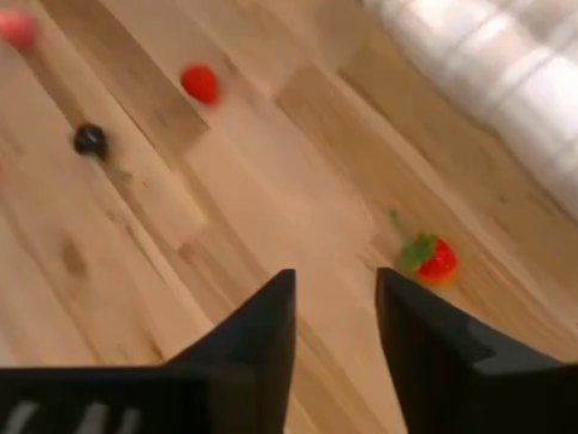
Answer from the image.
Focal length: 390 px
The spot at (x=193, y=286) appears at a camera distance of 0.279 m.
For the spot at (x=128, y=409) versus the spot at (x=27, y=94), the deeper object is the spot at (x=27, y=94).
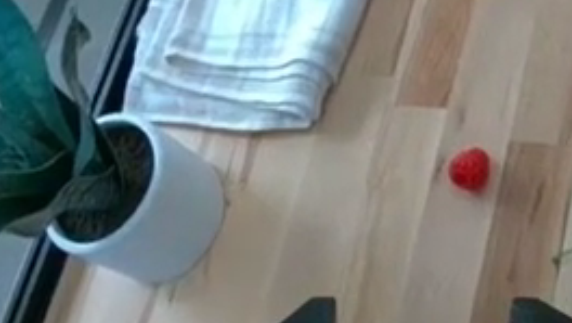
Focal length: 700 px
The spot at (x=501, y=272) appears at a camera distance of 0.392 m.
For the spot at (x=226, y=252) versus the spot at (x=89, y=16), the deeper object is the spot at (x=89, y=16).
